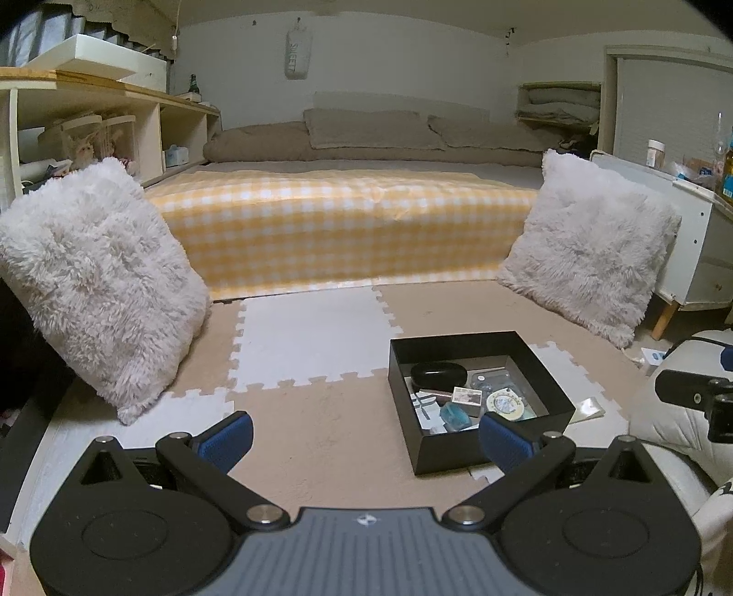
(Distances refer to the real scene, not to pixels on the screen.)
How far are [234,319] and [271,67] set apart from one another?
70.03 inches

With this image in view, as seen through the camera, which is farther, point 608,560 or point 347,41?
point 347,41

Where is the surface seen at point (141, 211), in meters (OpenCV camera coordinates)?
(-0.380, -0.209, 0.463)

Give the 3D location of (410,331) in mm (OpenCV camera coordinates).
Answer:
(83, -5, 621)

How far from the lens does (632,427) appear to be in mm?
371

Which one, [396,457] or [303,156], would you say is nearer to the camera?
[396,457]

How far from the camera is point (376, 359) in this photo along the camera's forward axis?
548 millimetres

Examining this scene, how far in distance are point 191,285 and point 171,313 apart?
0.306ft

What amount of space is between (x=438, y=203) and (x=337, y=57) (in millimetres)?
1655

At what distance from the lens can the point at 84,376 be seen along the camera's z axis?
34.3cm

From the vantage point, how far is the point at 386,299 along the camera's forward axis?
71.7cm

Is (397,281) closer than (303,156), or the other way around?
(397,281)

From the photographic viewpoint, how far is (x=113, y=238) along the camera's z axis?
1.223 feet

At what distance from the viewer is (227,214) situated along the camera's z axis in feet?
1.941

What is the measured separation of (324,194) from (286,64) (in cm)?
160.2

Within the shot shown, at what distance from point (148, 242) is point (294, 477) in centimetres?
42.1

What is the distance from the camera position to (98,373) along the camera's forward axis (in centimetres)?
35.4

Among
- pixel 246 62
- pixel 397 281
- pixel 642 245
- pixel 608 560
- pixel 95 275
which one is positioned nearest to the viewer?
pixel 608 560

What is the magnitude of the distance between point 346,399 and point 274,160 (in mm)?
1468

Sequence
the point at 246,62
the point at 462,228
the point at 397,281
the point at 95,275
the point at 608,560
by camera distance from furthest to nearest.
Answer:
the point at 246,62
the point at 397,281
the point at 462,228
the point at 95,275
the point at 608,560

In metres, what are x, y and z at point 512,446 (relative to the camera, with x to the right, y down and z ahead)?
(0.051, 0.039, 0.107)

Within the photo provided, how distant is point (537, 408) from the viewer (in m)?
0.427

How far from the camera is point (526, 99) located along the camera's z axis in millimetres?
1798
